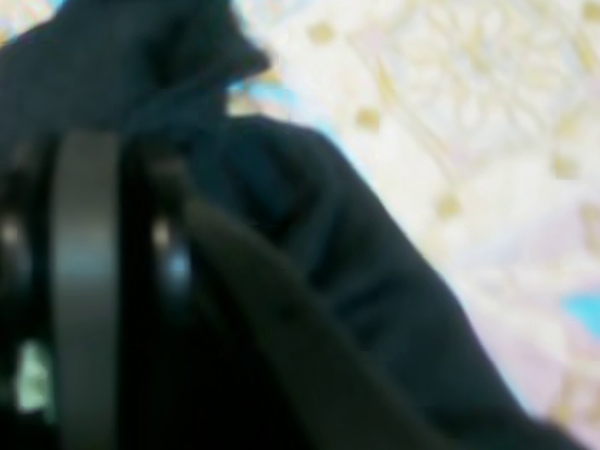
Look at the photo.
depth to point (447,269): 22.4 cm
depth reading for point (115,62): 19.9 cm
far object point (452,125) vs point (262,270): point (452,125)
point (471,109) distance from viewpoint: 24.4 cm
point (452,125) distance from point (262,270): 16.1 cm
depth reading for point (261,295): 8.8 cm
